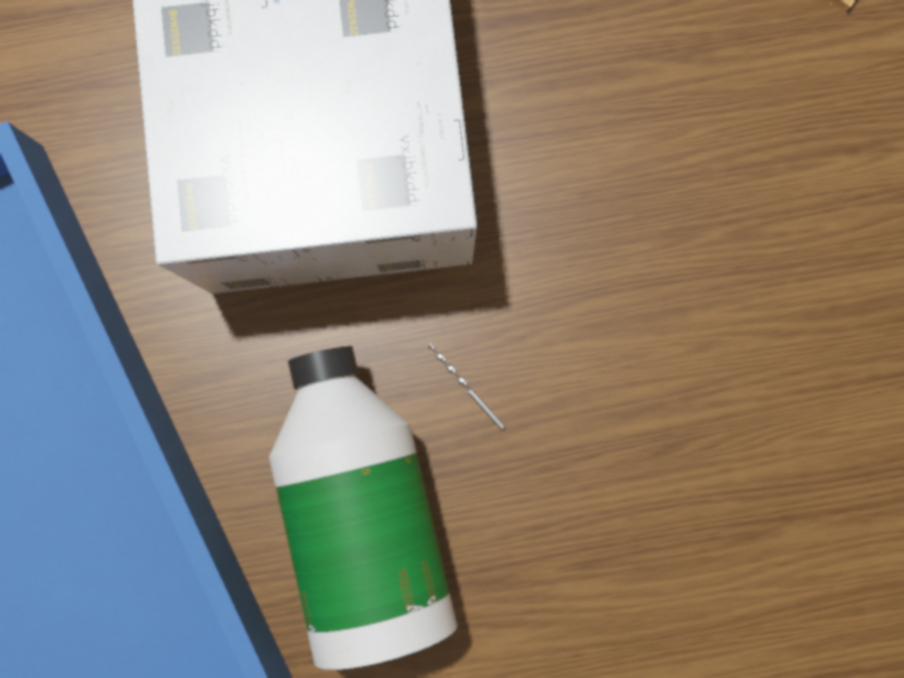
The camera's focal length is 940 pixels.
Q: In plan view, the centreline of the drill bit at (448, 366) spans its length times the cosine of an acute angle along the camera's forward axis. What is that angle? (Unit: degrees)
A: 42°
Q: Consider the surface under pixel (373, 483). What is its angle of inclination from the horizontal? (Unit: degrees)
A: 24°
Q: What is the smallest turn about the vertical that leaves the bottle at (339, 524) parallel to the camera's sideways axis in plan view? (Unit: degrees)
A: 77°
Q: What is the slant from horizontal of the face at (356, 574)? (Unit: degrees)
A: 3°
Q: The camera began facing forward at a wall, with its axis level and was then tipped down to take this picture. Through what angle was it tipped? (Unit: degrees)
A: 85°
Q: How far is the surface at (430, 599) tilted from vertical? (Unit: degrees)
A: 40°
